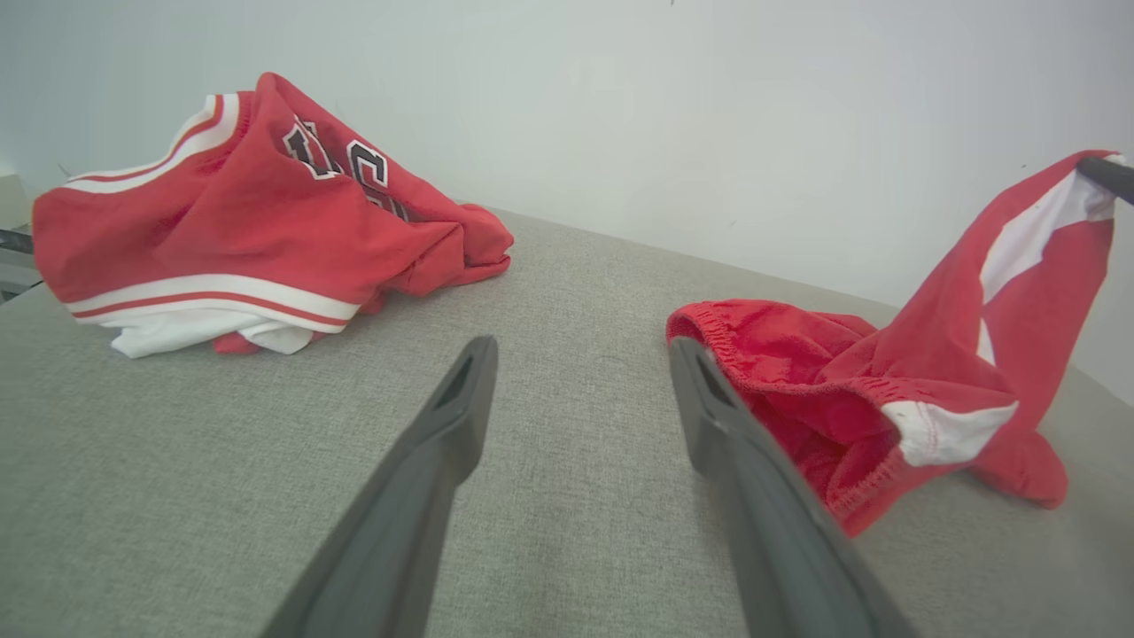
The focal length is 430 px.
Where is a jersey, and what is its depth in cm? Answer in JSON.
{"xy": [249, 213], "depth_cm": 20.2}
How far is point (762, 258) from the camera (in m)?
0.684
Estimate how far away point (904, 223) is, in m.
0.643
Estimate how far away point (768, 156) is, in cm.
60.2
